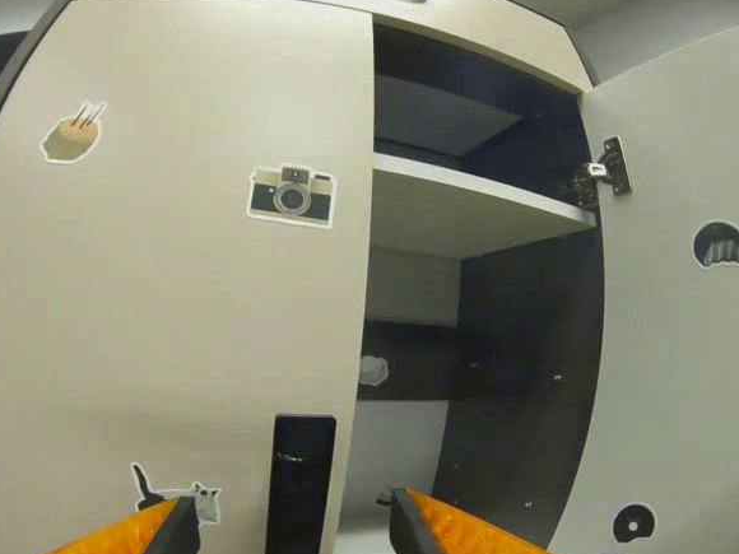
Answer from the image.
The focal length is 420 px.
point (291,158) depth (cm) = 23
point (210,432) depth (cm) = 19
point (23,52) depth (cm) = 17
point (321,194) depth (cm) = 23
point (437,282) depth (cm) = 58
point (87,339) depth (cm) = 17
